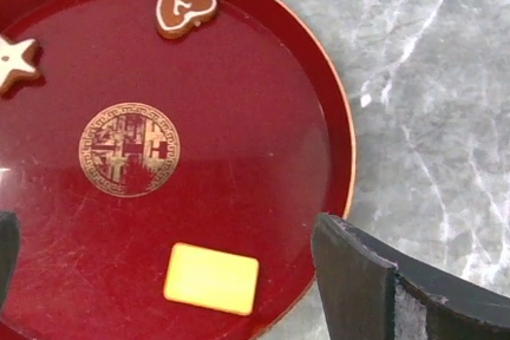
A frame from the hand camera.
Is the yellow rectangle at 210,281 slimmer than 1.7 cm?
No.
The star stays put; if you carried the yellow rectangle there, would you move it right or left across the image?
left
The star is the target. Which way does the red plate at 224,97 have to move in the image to reach it, right or left?
left
To get to the yellow rectangle, what vertical direction in the photo does the red plate at 224,97 need to move in?
down
Toward the yellow rectangle in the image: is the star moved up or down?
down
